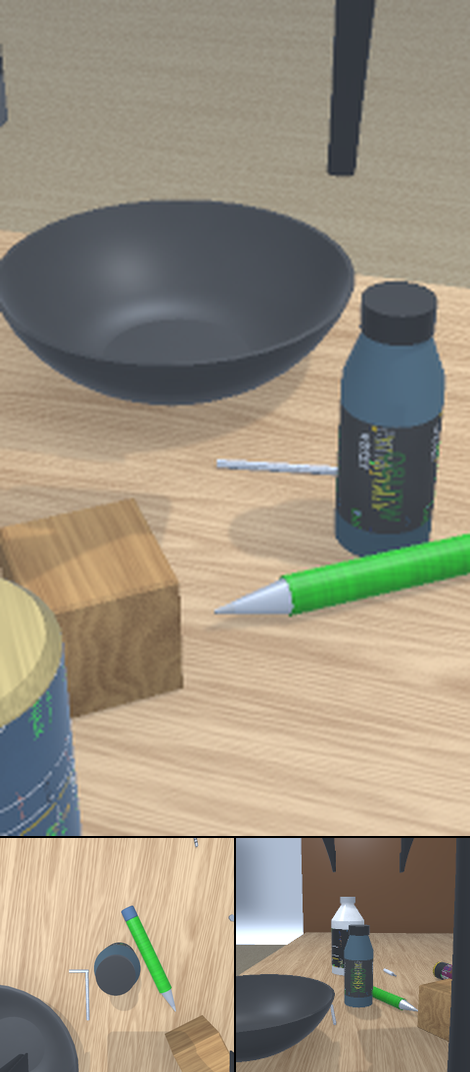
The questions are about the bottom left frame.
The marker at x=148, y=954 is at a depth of 26.3 centimetres.
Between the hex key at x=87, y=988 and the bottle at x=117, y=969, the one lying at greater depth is the hex key.
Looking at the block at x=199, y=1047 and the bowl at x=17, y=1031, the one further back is the bowl.
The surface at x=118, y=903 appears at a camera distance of 27.5 centimetres.
